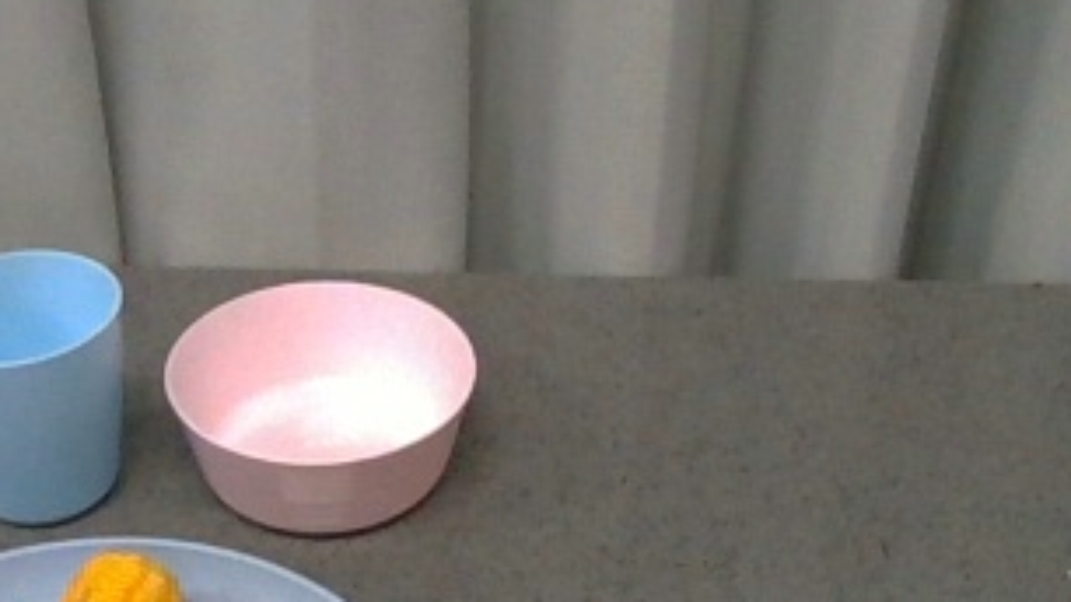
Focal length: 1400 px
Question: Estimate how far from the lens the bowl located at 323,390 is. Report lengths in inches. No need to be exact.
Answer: Around 23 in.

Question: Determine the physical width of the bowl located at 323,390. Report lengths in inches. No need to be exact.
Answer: Around 4 in.

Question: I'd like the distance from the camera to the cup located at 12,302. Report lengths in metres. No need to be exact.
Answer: Around 0.54 m.

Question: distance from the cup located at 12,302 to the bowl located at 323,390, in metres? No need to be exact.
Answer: Around 0.13 m.

